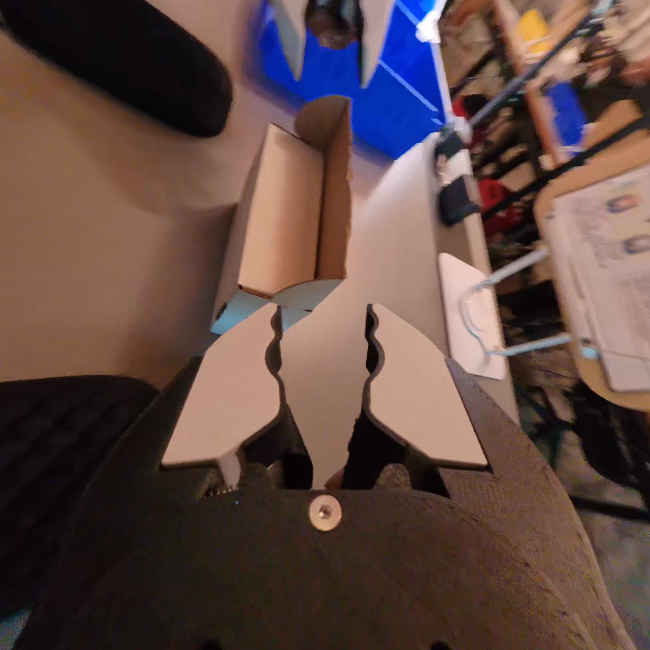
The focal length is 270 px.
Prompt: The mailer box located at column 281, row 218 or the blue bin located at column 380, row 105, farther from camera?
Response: The farther one is the blue bin.

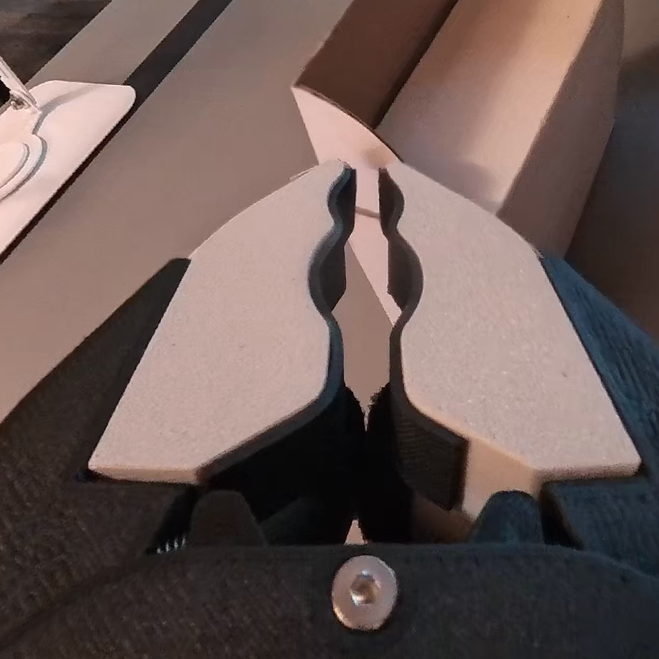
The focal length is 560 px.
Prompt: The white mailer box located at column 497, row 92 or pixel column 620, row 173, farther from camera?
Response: The farther one is pixel column 620, row 173.

